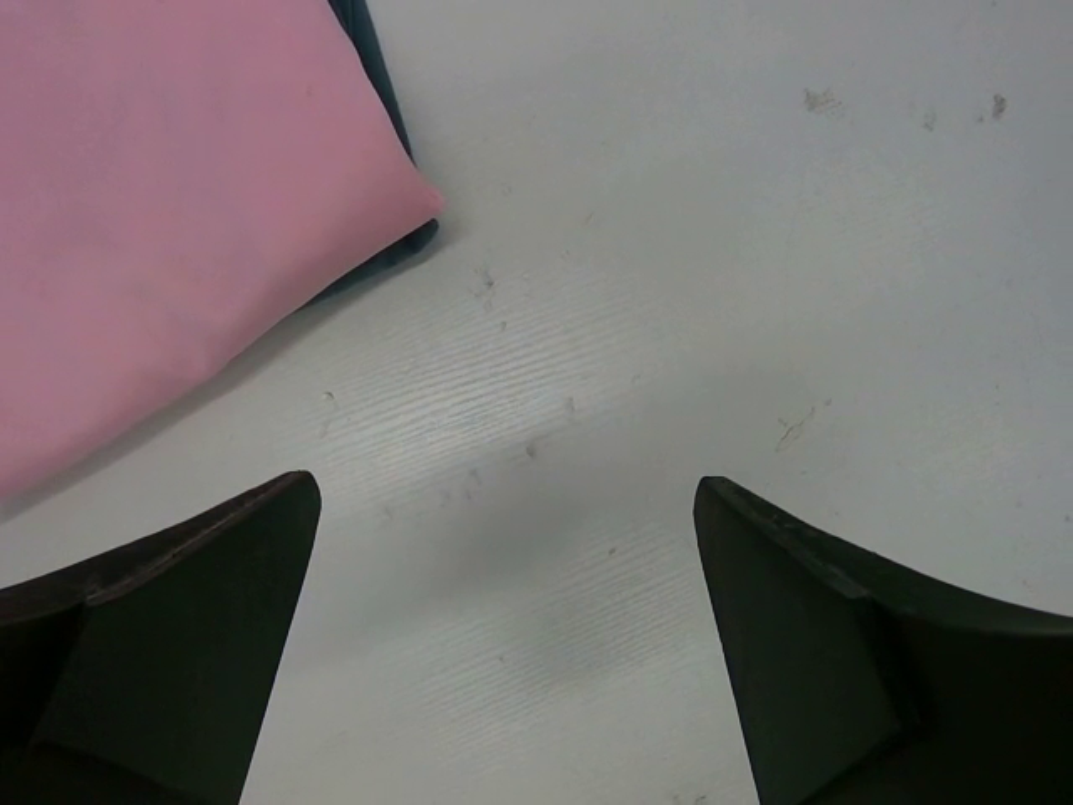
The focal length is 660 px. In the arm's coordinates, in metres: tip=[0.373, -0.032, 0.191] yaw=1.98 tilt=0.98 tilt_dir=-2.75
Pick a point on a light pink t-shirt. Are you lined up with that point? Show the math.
Light pink t-shirt: at (203, 158)
Spot straight below the gripper: (506, 482)
Gap right in the picture: about -0.127 m
Gap up in the picture: about 0.131 m
Picture right, in the arm's axes = (cos(yaw), sin(yaw)) = (cos(1.98), sin(1.98)) = (-0.398, 0.917)
Picture up, in the arm's axes = (-sin(yaw), cos(yaw)) = (-0.917, -0.398)
Move = gap right * picture right + gap up * picture up = -0.127 * (-0.398, 0.917) + 0.131 * (-0.917, -0.398) = (-0.070, -0.169) m
Target = tip + move = (0.373, -0.032) + (-0.070, -0.169) = (0.303, -0.201) m
Length of the move = sqrt((-0.070)^2 + (-0.169)^2) = 0.183 m
Lined up (within 0.02 m)? 0.183 >= 0.02, so no
